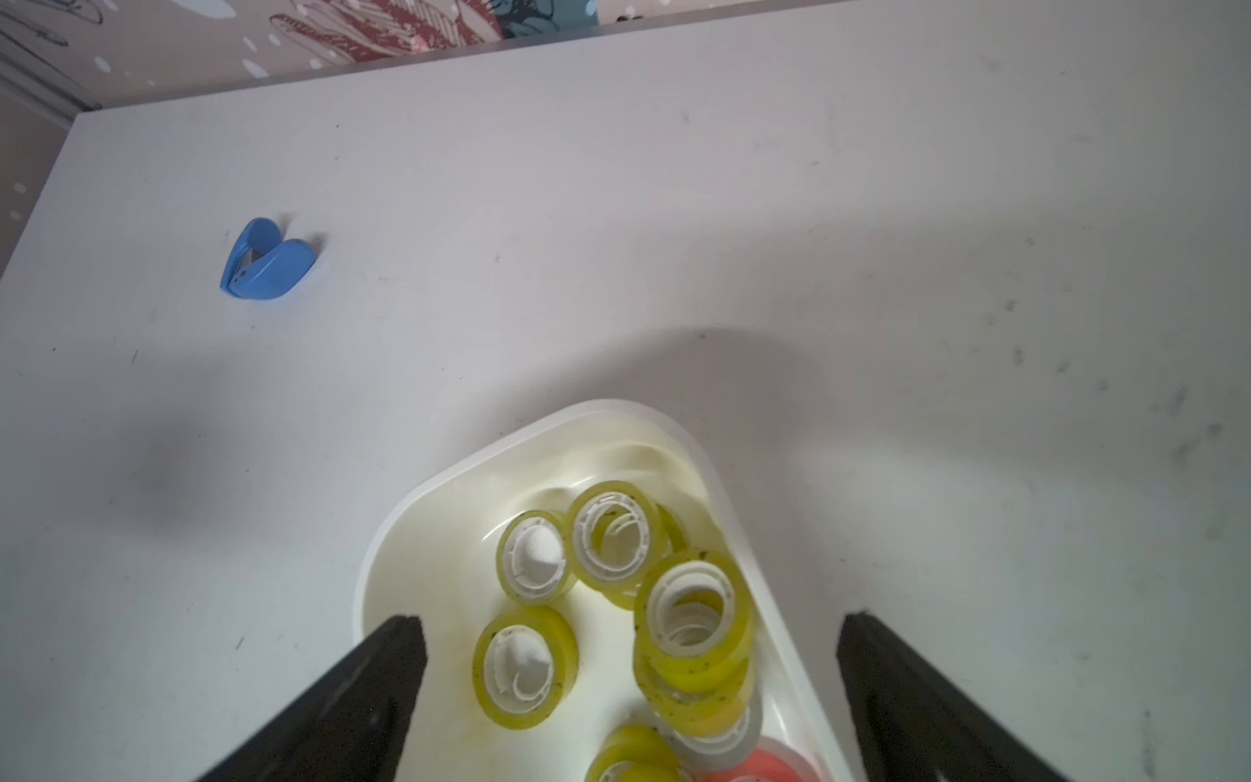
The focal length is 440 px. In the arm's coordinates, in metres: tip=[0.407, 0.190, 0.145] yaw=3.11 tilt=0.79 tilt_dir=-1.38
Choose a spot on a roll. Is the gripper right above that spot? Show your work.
Roll: pixel (692, 607)
Spot straight below the gripper: (680, 586)
Offset right in the picture ≈ 0.005 m
Offset up in the picture ≈ -0.008 m
Picture right, in the arm's axes = (cos(yaw), sin(yaw)) = (cos(3.11), sin(3.11)) = (-1.000, 0.032)
Picture up, in the arm's axes = (-sin(yaw), cos(yaw)) = (-0.032, -1.000)
Move = offset right × picture right + offset up × picture up = 0.005 × (-1.000, 0.032) + (-0.008) × (-0.032, -1.000) = (-0.005, 0.008) m
New position = tip + move = (0.407, 0.190) + (-0.005, 0.008) = (0.402, 0.198) m
Length of the move = √((-0.005)² + 0.008²) = 0.009 m
Lined up (within 0.02 m)? 0.009 < 0.02, so yes
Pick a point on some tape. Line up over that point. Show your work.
Tape: pixel (528, 644)
Spot straight below the gripper: (680, 586)
Offset right in the picture ≈ -0.083 m
Offset up in the picture ≈ -0.032 m
Picture right, in the arm's axes = (cos(yaw), sin(yaw)) = (cos(3.11), sin(3.11)) = (-1.000, 0.032)
Picture up, in the arm's axes = (-sin(yaw), cos(yaw)) = (-0.032, -1.000)
Move = offset right × picture right + offset up × picture up = -0.083 × (-1.000, 0.032) + (-0.032) × (-0.032, -1.000) = (0.084, 0.029) m
New position = tip + move = (0.407, 0.190) + (0.084, 0.029) = (0.491, 0.219) m
Length of the move = √(0.084² + 0.029²) = 0.089 m
Lined up before the move (within 0.02 m)? 0.089 ≥ 0.02, so no
